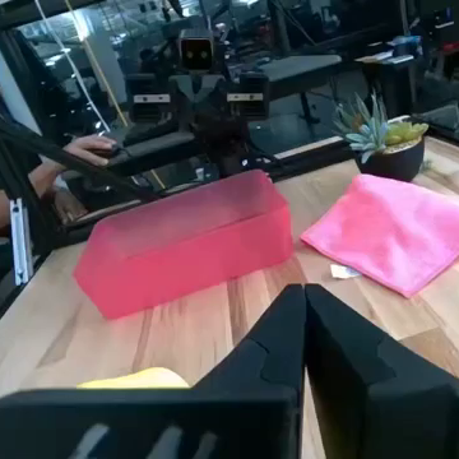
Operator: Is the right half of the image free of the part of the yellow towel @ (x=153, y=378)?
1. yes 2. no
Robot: 1
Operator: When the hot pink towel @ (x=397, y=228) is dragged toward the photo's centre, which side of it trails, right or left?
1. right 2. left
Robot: 1
